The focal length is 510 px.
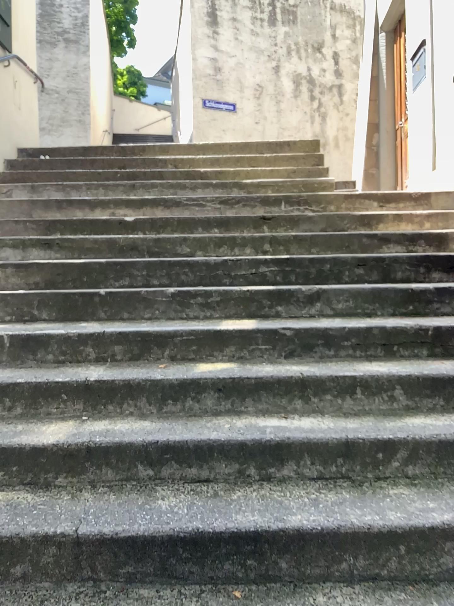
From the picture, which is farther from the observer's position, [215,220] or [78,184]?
[78,184]

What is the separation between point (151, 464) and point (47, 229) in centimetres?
223

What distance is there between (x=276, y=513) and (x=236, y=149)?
3.94 meters

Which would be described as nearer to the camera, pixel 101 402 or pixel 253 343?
pixel 101 402

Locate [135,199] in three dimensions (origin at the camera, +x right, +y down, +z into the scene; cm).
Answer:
(-71, -78, 388)

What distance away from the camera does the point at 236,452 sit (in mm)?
1775

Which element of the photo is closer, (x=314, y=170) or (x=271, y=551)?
(x=271, y=551)

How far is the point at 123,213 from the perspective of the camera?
3652mm

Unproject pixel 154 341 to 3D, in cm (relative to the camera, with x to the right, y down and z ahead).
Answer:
(-35, 19, 241)

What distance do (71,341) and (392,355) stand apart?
149 centimetres

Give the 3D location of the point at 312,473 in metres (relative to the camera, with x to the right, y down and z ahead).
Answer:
(0.28, 0.58, 1.72)

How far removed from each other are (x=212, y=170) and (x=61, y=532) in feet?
11.5

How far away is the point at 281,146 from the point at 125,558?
4096mm

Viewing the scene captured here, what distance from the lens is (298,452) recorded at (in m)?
1.78

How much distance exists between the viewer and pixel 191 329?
8.14ft

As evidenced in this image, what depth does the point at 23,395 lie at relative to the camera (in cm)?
208

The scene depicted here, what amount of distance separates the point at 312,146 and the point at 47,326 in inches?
128

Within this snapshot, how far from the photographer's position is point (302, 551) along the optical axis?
1.45 metres

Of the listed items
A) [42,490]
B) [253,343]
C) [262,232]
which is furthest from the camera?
[262,232]

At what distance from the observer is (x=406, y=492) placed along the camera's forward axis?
162cm

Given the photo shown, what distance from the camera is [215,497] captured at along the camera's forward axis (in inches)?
63.3

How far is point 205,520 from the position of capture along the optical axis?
4.86 ft

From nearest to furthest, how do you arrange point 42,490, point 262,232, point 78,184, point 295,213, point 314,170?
1. point 42,490
2. point 262,232
3. point 295,213
4. point 78,184
5. point 314,170
